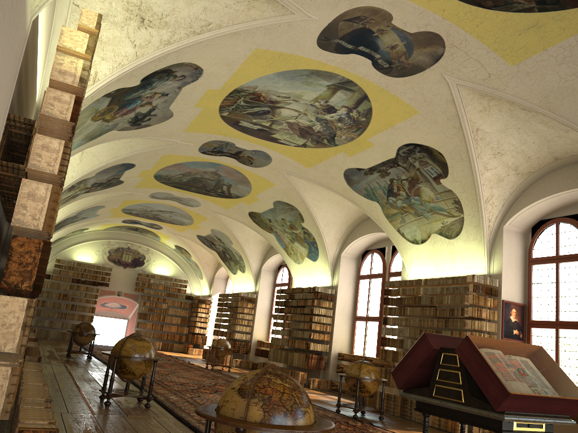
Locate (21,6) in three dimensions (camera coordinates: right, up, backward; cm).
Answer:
(-204, 168, -382)

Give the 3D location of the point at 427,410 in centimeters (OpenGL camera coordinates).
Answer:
(171, -228, -618)

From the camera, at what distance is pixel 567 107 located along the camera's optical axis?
31.7 ft

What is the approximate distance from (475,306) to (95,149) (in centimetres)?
1199

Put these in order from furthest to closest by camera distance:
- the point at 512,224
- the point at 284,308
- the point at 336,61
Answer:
the point at 284,308 > the point at 512,224 > the point at 336,61

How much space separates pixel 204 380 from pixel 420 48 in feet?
40.1

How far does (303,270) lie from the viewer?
22091 millimetres

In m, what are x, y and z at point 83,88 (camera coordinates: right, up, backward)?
(-2.09, 1.41, -5.10)

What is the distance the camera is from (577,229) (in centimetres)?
1232

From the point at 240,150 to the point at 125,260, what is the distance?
66.0 ft

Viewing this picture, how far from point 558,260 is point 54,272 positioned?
27.9 m

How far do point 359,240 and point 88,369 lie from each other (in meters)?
10.6

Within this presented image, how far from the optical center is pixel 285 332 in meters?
20.9

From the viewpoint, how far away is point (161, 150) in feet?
53.1

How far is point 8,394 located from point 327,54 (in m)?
8.39

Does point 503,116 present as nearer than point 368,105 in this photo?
Yes

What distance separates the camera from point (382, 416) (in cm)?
1254

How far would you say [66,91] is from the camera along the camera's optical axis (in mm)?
5217

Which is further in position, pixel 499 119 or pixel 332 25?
pixel 499 119

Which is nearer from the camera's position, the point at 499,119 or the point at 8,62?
the point at 8,62

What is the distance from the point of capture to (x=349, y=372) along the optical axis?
12.7 metres

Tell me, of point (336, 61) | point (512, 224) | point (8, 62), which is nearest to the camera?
point (8, 62)

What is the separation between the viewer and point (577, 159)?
1172cm
